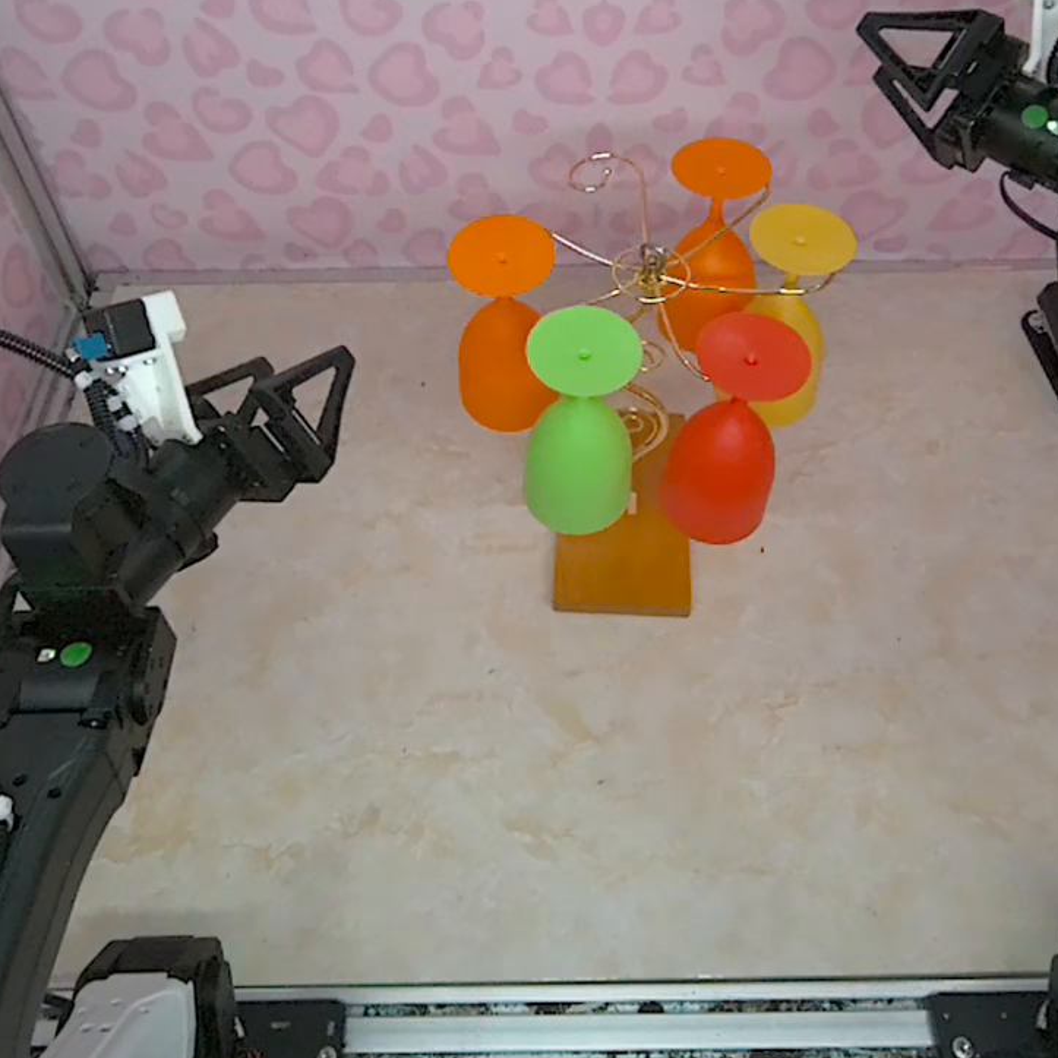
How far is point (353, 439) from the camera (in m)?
1.089
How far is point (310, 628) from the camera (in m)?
0.960
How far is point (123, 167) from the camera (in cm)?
115.0
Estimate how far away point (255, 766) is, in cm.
88.9
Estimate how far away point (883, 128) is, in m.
1.126
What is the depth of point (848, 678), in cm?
93.0
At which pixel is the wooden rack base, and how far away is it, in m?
(635, 564), 0.986 m
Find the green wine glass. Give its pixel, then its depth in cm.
(580, 441), 76.1 cm
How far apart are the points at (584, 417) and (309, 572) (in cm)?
37.4
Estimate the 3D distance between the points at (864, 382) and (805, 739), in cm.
40.1
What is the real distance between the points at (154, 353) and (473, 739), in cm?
44.3
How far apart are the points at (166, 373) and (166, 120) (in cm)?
55.7
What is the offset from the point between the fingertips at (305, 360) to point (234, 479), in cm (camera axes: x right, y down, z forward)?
-2.7, 7.2, -7.0
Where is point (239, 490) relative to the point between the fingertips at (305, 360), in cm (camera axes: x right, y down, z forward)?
-2.6, 7.9, -6.4
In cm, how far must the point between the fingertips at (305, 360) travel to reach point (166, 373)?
11.0
